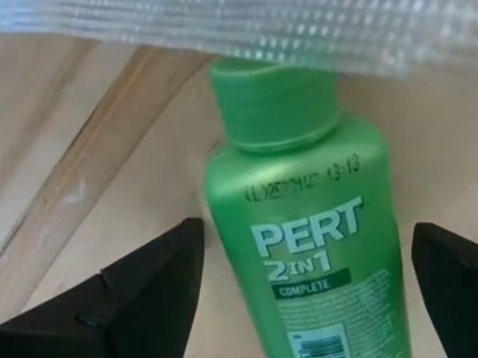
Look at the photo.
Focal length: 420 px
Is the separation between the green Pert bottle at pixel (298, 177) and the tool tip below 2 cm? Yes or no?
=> no
